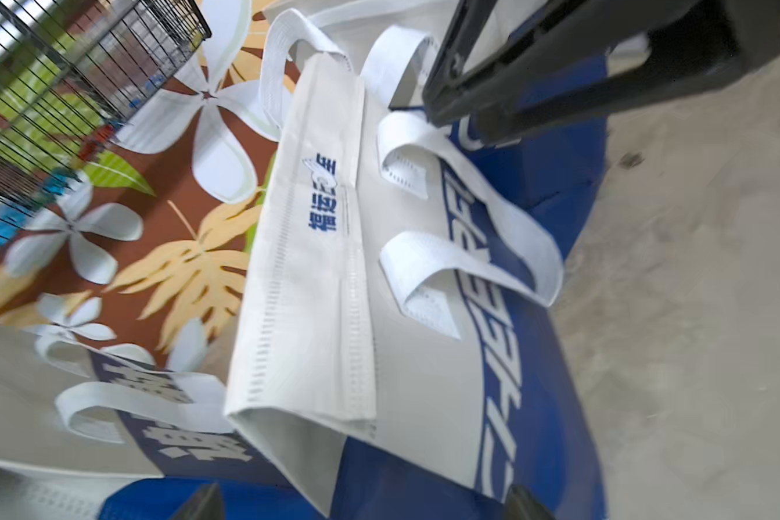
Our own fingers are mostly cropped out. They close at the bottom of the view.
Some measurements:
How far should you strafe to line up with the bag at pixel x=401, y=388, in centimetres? It comes to 1.1 centimetres to the right.
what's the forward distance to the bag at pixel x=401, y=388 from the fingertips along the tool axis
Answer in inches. It's 1.0 inches.
